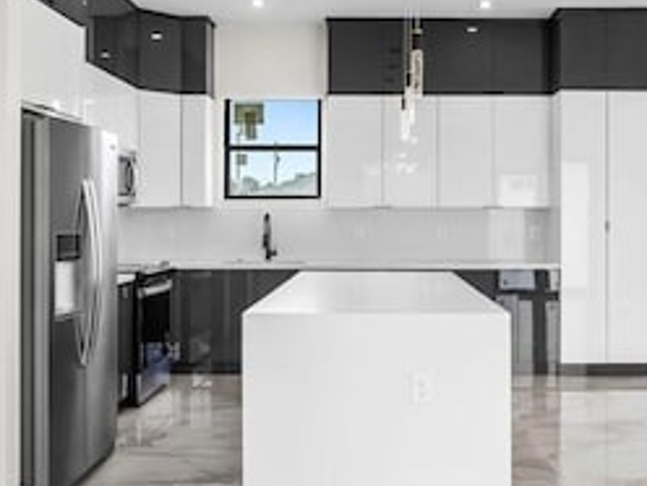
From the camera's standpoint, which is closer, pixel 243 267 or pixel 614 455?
pixel 614 455

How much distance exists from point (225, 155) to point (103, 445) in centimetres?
342

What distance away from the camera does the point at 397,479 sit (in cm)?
333

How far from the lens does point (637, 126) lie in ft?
22.1

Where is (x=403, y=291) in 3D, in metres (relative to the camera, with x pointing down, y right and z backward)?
(0.21, 0.36, -4.09)

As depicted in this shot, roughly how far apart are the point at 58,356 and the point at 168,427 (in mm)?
1526

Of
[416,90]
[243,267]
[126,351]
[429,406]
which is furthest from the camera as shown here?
[243,267]

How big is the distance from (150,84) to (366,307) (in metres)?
4.14

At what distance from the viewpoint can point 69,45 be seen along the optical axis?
4279 mm

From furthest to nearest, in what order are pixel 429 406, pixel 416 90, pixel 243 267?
pixel 243 267, pixel 416 90, pixel 429 406

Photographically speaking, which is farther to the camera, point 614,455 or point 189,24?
point 189,24

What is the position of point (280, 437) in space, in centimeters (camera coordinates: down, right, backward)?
(70, -15, -336)

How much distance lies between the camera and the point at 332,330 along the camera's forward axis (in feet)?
10.9

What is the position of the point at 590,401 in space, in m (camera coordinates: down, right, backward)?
(1.01, 1.73, -5.91)

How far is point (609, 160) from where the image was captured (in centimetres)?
673

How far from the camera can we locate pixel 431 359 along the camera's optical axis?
3.30 m

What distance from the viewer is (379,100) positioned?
23.4 ft

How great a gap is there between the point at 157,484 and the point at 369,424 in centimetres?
130

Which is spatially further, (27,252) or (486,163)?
(486,163)

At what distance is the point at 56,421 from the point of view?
3.89 m

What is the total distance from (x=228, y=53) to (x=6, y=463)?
4.57 meters

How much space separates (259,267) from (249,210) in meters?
0.83

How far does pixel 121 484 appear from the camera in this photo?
4194 mm
